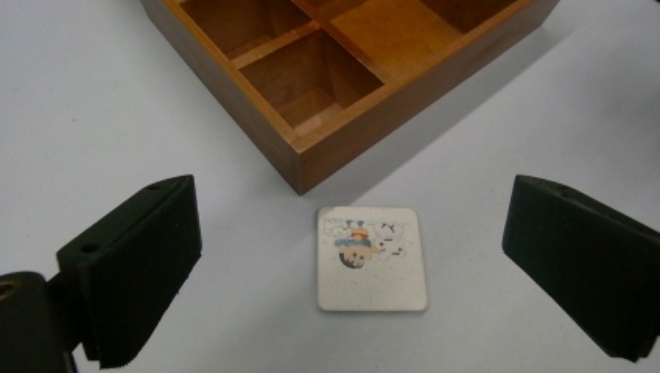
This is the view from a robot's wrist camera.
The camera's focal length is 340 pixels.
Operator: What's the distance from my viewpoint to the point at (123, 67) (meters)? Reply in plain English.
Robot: The point at (123, 67) sits about 0.238 m away.
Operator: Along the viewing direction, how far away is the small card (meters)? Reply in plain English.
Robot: 0.184 m or so.
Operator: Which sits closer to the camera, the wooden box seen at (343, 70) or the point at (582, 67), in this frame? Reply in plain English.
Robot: The wooden box seen at (343, 70) is closest.
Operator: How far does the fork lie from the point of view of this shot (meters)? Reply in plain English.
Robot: I don't see any fork in this image.
